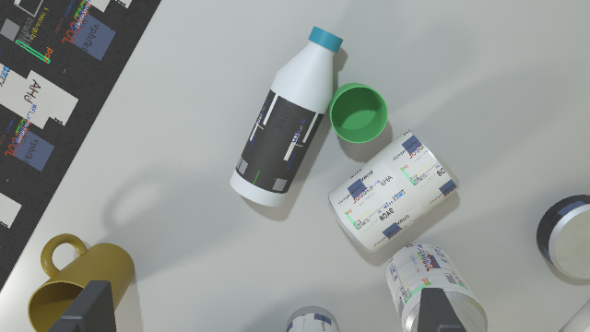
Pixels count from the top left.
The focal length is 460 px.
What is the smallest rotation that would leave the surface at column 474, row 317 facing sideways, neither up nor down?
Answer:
90°
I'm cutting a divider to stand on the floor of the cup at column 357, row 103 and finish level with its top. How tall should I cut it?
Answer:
5.0 centimetres
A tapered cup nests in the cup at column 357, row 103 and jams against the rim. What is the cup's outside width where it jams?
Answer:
5.0 centimetres
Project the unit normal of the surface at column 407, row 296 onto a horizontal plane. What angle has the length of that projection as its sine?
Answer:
90°
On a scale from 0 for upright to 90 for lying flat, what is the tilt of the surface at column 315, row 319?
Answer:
0°
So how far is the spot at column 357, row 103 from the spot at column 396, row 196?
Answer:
10.8 centimetres
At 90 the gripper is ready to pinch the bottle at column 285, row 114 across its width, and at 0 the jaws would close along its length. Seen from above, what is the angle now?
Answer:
66°
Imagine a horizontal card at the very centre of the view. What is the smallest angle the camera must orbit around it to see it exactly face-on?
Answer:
16°
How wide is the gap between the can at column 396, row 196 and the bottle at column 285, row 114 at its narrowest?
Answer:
3.7 centimetres
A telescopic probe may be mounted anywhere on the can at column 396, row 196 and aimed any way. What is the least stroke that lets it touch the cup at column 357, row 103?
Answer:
1.9 centimetres
